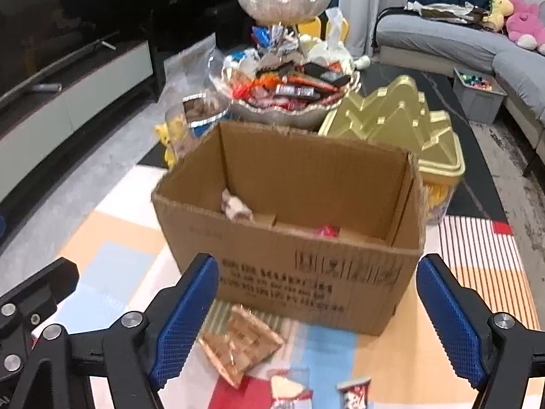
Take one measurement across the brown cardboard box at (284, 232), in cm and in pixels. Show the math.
Real size ≈ 20.0 cm
Opposite edges: (270, 312), (304, 132)
Apparent size = sqrt((304 - 270)^2 + (312 - 132)^2) = 183 px
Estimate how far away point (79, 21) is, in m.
1.154
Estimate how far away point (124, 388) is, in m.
0.047
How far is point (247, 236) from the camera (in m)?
0.233
